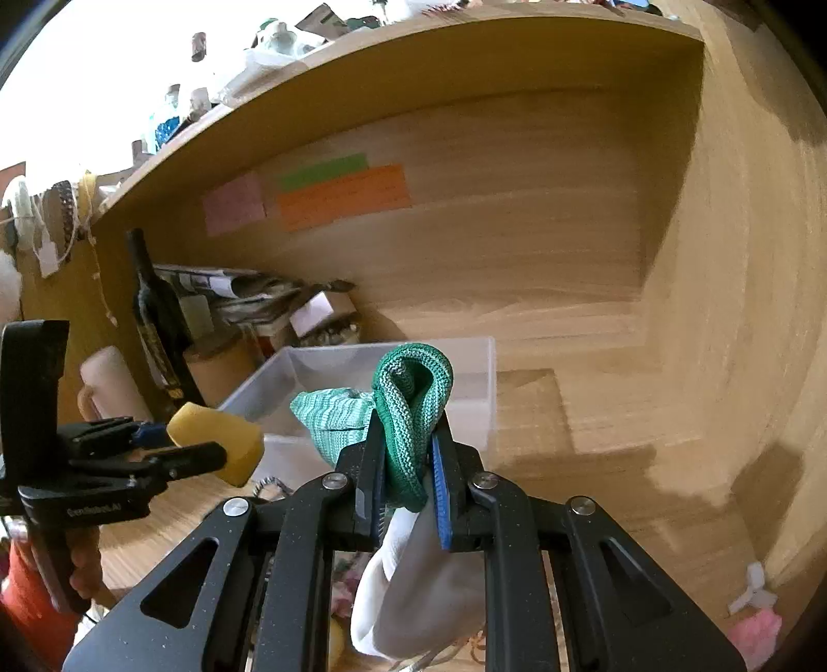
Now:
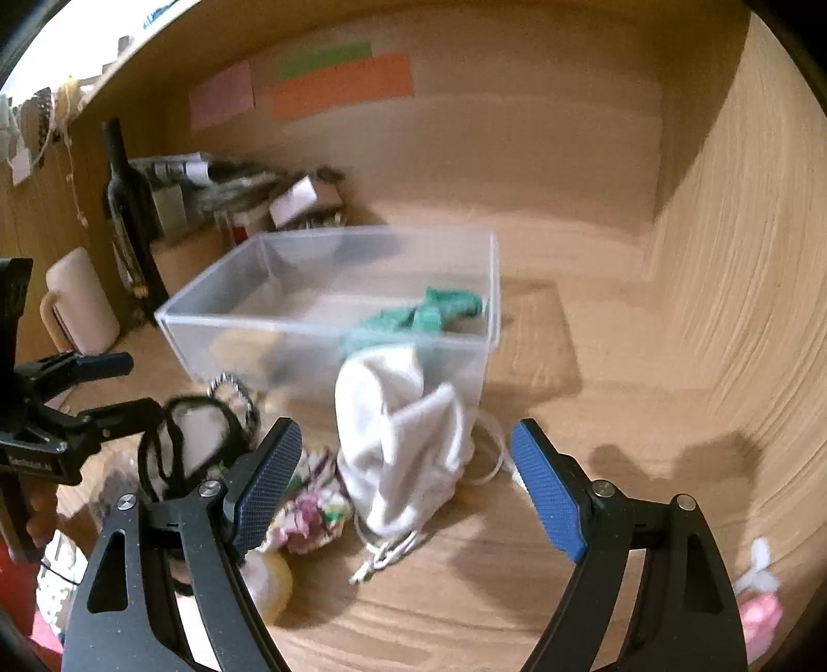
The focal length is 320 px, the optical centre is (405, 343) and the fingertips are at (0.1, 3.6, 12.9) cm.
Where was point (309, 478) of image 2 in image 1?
[352, 561]
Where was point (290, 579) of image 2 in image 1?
[341, 639]
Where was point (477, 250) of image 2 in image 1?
[477, 357]
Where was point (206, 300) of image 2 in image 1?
[244, 411]
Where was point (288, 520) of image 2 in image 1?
[337, 591]
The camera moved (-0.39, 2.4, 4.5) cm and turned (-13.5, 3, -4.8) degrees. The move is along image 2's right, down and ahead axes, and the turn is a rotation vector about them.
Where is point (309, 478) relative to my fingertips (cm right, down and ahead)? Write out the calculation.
Same point in image 1: (352, 561)
Lens distortion: too large to triangulate
Depth by eye ~ 15.3 cm
Right of the camera ~ -5.1 cm
Down from the camera ~ 7.1 cm
From the fingertips = (right, down, depth) - fingertips = (-5.1, 7.1, 15.3) - (0.1, 3.6, 12.9) = (-5.2, 3.5, 2.4) cm
Would the fingertips close on that exact spot? no
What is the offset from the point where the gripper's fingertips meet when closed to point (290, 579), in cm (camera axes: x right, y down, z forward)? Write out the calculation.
Same point in image 1: (341, 639)
Lens distortion: too large to triangulate
Depth by eye ~ 11.8 cm
Right of the camera ~ -5.7 cm
Down from the camera ~ 11.6 cm
From the fingertips = (right, down, depth) - fingertips = (-5.7, 11.6, 11.8) - (0.1, 3.6, 12.9) = (-5.8, 8.0, -1.1) cm
Would the fingertips close on that exact spot? no
